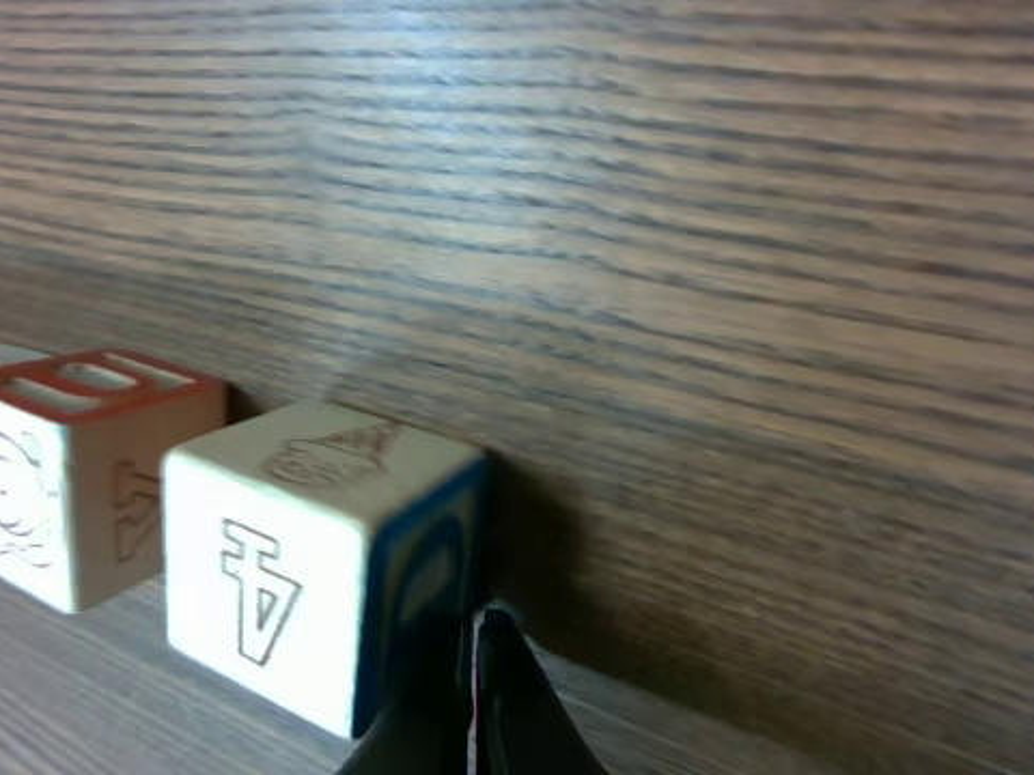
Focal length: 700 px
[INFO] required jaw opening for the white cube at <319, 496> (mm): 39
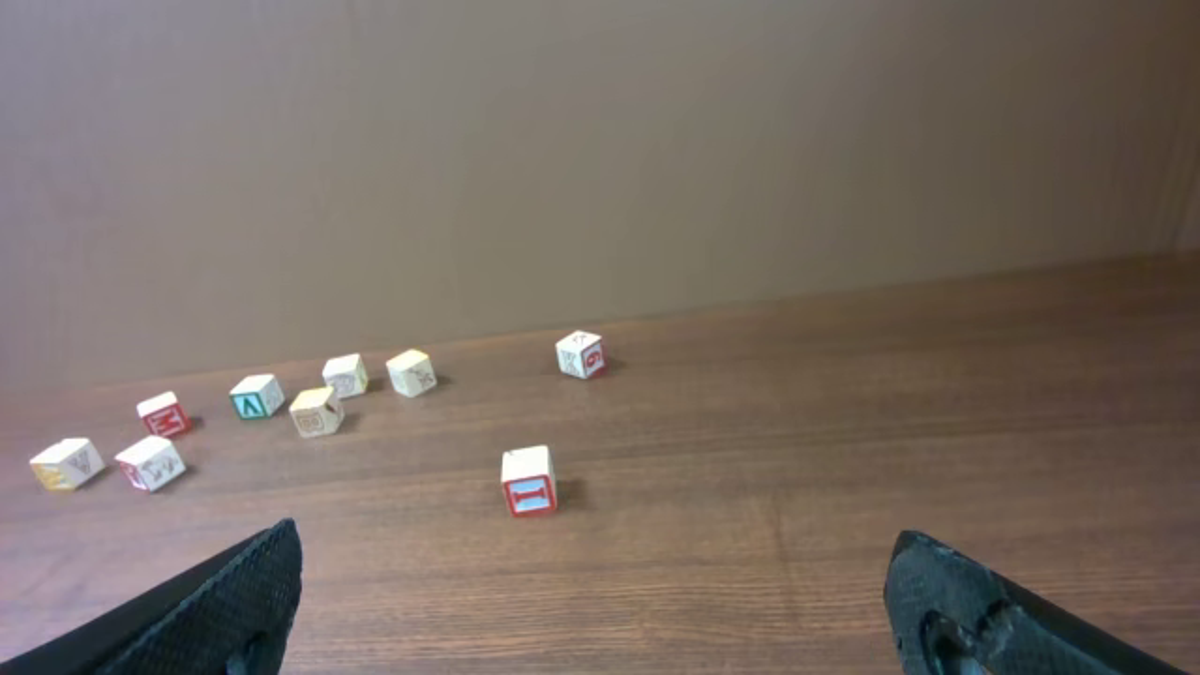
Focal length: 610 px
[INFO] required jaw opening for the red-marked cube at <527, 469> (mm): 33
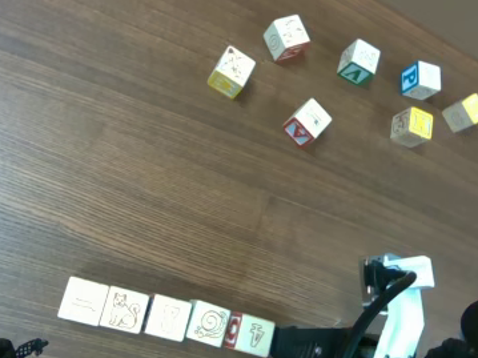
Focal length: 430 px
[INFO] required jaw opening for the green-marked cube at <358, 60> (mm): 38
